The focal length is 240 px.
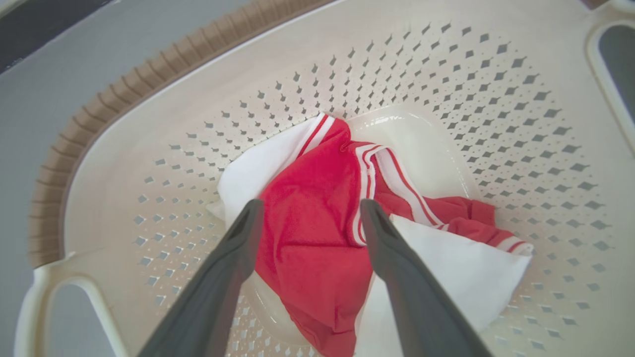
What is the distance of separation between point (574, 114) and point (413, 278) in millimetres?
124

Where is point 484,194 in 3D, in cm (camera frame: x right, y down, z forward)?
(13.2, 1.7, 19.1)

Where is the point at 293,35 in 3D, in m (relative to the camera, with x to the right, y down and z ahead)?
(-0.012, -0.070, 0.124)

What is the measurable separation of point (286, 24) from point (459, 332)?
13.3 centimetres

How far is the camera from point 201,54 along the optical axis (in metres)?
0.11

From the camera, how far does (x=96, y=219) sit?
0.15m

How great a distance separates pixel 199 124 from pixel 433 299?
0.15 meters

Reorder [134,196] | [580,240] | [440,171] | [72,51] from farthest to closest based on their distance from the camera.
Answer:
[72,51] > [440,171] > [134,196] > [580,240]

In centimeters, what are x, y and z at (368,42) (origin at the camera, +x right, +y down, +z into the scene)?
(3.1, -7.9, 14.5)

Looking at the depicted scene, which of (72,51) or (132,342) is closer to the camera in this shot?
(132,342)

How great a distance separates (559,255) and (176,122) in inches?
9.60

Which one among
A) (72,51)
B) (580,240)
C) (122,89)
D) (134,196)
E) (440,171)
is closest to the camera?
(122,89)

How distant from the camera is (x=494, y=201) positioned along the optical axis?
184 millimetres

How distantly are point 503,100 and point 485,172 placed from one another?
0.194 feet

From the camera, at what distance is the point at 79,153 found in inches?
4.67

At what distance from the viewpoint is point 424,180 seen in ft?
0.70

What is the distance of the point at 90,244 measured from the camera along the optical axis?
14.6cm

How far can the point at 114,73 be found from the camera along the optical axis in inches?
10.98

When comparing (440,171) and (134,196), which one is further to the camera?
(440,171)

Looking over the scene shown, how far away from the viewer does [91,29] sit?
0.927ft

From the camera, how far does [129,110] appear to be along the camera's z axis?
0.390 feet

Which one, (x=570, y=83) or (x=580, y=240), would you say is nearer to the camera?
(x=570, y=83)
